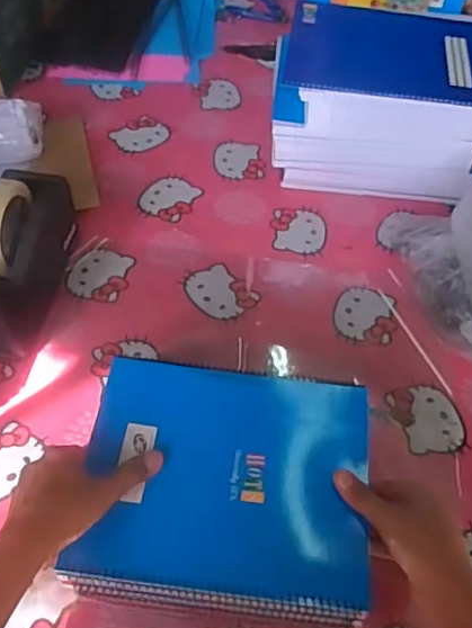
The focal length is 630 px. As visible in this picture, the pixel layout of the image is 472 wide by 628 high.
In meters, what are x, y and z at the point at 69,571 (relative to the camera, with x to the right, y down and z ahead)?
(-0.133, 0.205, 0.507)

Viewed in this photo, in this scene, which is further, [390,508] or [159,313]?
[159,313]

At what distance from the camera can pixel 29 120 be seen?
2.767ft

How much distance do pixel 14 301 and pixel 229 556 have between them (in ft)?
1.125

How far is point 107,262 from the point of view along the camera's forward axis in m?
0.776

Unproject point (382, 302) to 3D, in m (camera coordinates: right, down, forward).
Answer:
(0.176, -0.014, 0.752)

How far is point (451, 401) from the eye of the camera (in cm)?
67.2

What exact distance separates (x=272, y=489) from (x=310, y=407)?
8.4 centimetres

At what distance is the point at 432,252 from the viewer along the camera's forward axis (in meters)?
0.739

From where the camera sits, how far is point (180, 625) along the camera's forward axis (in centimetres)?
53.7

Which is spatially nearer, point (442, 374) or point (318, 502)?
point (318, 502)

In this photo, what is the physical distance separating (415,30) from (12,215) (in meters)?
0.560

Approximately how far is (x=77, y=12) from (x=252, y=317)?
0.704m

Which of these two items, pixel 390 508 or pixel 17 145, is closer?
pixel 390 508

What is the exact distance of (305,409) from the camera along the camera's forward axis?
1.912 feet

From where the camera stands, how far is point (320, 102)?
74.0 centimetres

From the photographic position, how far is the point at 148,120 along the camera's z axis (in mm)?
952

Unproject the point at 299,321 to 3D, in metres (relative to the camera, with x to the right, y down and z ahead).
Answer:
(0.074, 0.008, 0.736)

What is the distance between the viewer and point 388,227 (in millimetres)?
827

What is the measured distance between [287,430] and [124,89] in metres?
0.668

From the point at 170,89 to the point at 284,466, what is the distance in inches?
26.99

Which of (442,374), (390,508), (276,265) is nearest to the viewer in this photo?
(390,508)

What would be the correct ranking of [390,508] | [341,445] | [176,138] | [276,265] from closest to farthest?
[390,508] → [341,445] → [276,265] → [176,138]
